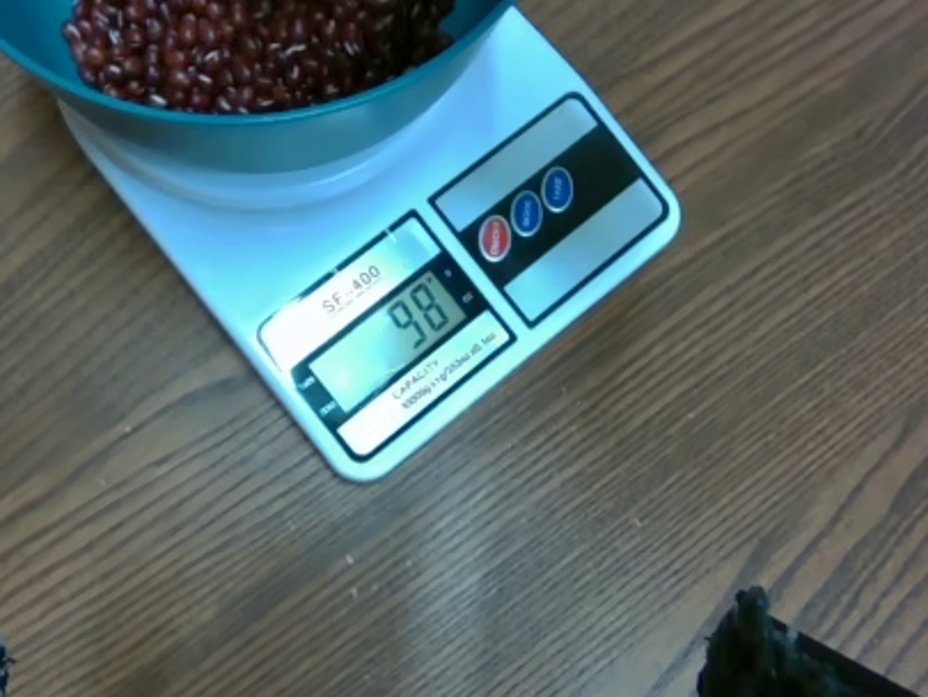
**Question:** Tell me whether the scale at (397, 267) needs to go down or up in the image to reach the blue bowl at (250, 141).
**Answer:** up

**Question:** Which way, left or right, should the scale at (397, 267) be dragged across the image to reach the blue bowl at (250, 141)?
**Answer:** left

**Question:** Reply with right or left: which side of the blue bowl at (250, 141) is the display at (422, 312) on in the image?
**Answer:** right

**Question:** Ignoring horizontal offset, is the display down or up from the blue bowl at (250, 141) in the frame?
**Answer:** down

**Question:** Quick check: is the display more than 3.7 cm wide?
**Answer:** No.

